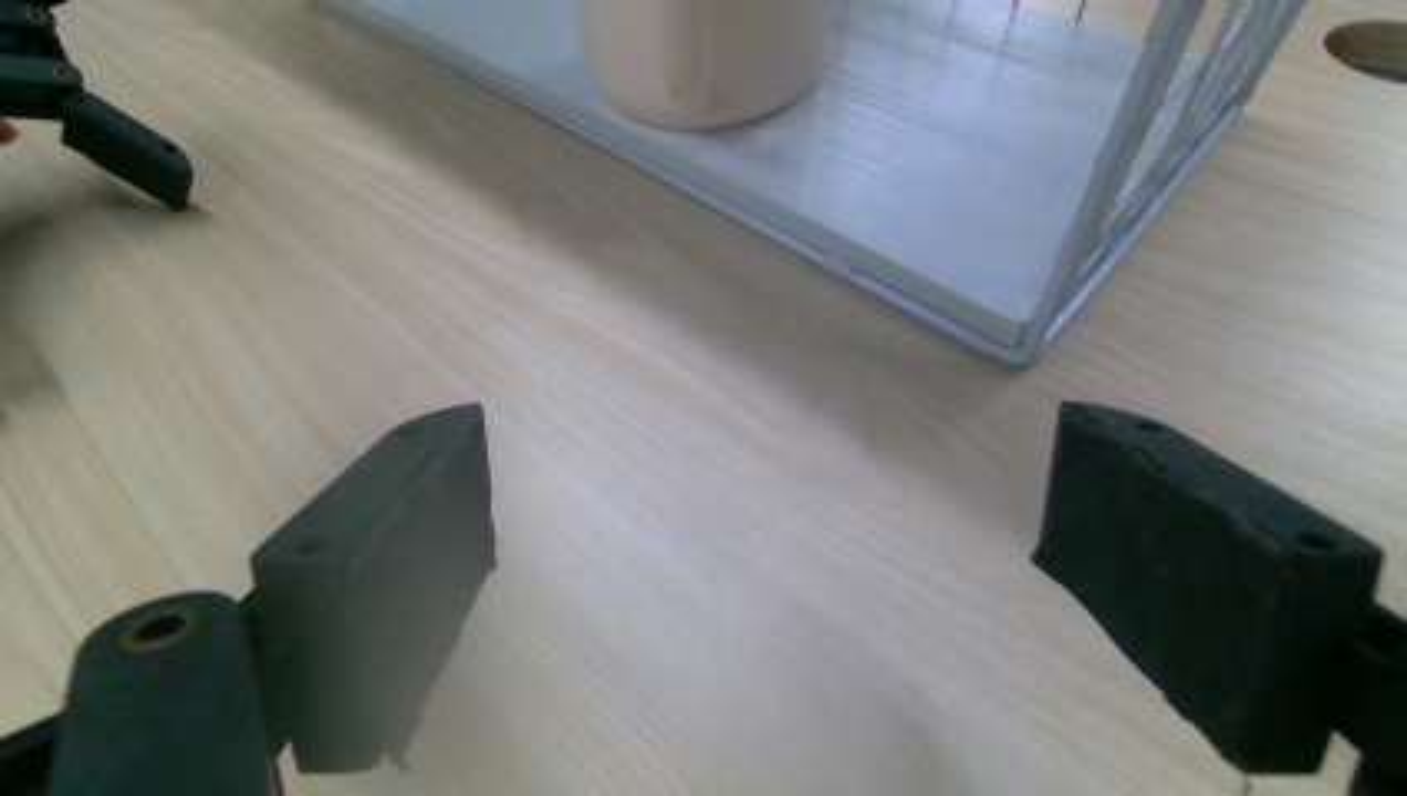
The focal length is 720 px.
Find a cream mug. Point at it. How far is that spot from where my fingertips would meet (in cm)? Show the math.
Where the fingertips would meet: pixel (758, 453), depth ≈ 11.2 cm
Cream mug: pixel (701, 61), depth ≈ 21.2 cm
Forward = object depth - fingertip depth = 21.2 - 11.2 = 10.0 cm
Right of the fingertips ≈ -0.9 cm
Down from the fingertips ≈ -10.8 cm
Distance = √(forward² + right² + down²) = √(10.0² + (-0.9)² + (-10.8)²) = 14.7 cm
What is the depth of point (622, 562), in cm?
16.4
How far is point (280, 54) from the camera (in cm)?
33.6
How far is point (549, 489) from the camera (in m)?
0.177
